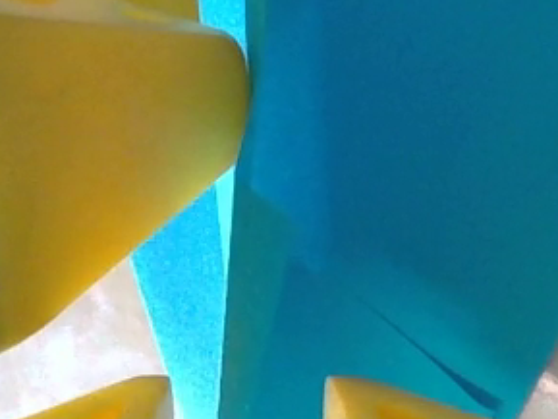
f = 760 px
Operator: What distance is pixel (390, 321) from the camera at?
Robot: 118 mm
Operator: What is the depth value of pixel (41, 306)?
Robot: 76 mm
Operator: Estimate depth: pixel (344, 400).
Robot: 85 mm
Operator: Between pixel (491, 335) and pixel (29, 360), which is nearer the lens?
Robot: Pixel (491, 335)
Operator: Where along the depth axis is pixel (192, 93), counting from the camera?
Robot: 84 mm
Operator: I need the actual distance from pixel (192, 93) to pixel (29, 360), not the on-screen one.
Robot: 128 mm
